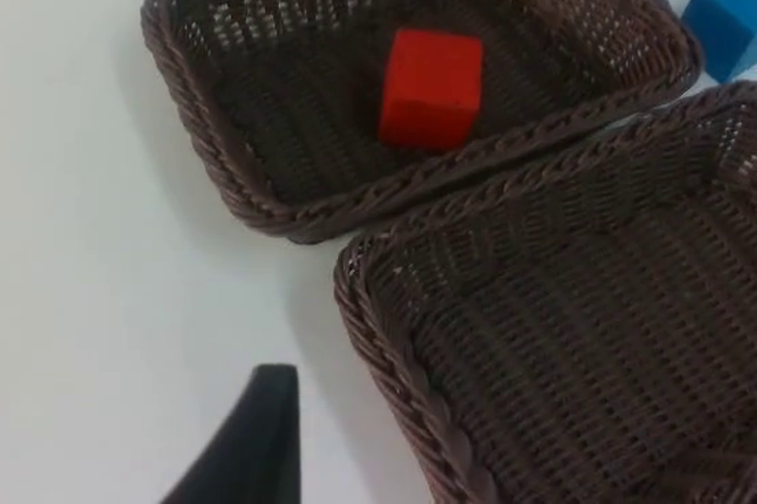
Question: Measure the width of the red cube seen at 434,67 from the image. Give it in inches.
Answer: 2.1 inches

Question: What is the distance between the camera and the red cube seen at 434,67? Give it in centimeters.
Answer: 47.2 centimeters

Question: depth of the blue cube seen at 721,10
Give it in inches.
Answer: 21.1 inches

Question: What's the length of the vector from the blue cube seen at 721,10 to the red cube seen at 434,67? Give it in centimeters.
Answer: 20.5 centimeters

